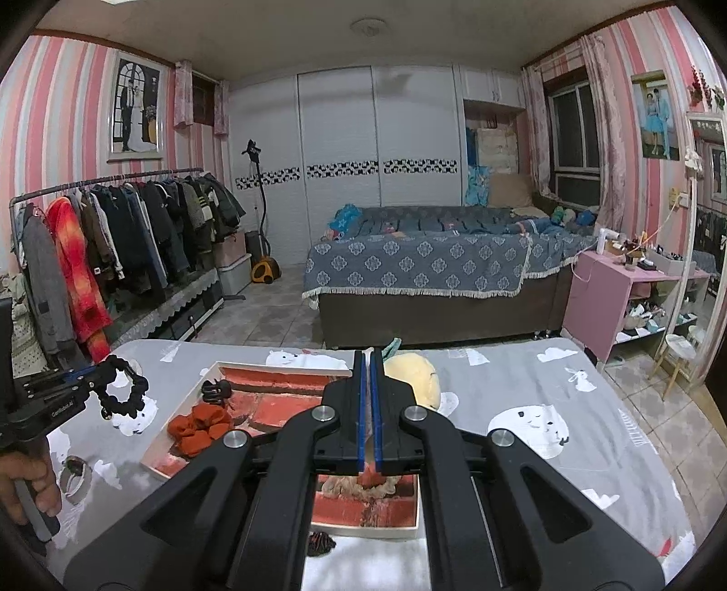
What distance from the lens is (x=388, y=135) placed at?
2974 mm

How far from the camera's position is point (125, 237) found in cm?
117.4

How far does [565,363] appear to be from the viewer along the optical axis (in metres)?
0.37

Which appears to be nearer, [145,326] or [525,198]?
[145,326]

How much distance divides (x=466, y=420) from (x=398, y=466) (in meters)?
0.30

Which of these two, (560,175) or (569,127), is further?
(560,175)

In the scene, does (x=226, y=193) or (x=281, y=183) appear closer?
(x=226, y=193)

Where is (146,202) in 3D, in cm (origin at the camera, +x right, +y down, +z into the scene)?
(-141.7, -56.4, 136.5)

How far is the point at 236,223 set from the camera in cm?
239.3

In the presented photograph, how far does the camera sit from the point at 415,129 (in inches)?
115.15

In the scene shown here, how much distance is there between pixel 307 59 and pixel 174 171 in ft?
7.01

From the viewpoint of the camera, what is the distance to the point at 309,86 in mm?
2747

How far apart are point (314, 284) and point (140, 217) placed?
1212 mm

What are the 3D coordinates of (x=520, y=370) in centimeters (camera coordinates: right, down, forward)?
(25.0, 12.9, 38.4)

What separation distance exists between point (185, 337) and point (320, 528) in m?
2.21

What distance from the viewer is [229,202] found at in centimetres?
229.4

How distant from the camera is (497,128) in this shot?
116.85 inches
